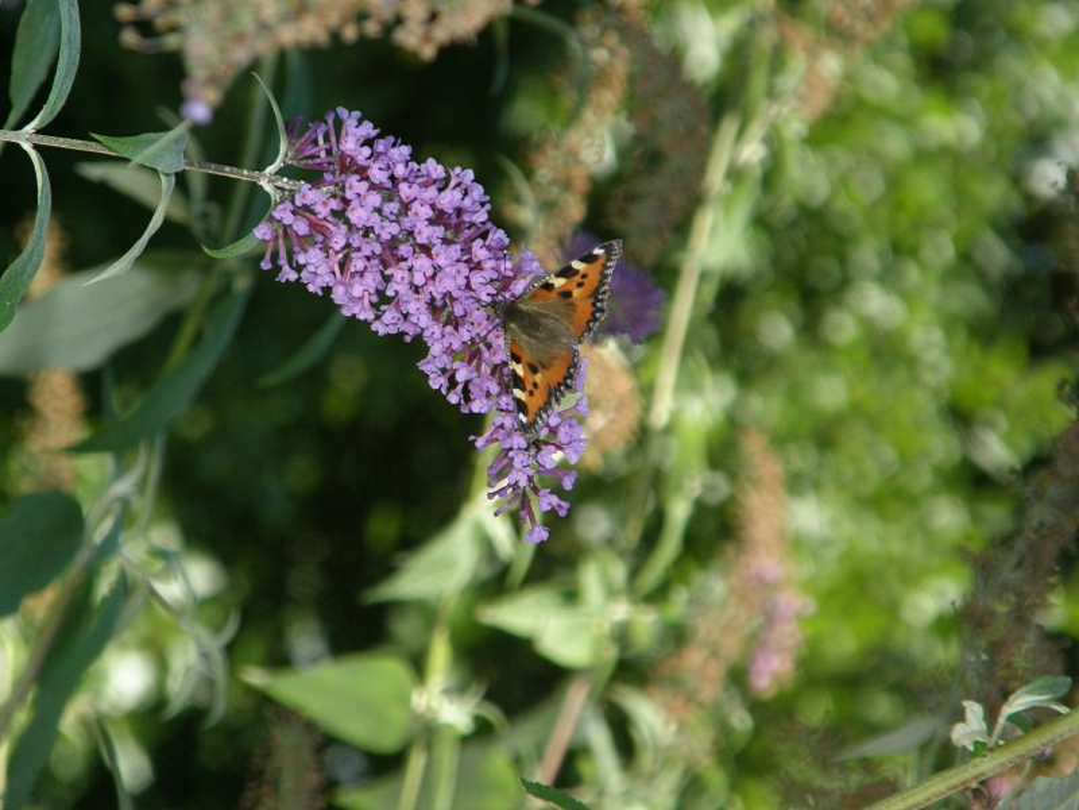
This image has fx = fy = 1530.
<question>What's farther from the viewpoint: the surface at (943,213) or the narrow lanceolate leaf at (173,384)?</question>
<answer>the surface at (943,213)</answer>
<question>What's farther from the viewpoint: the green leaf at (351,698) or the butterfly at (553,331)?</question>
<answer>the green leaf</answer>
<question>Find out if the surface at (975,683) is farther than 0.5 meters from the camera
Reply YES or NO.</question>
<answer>NO</answer>
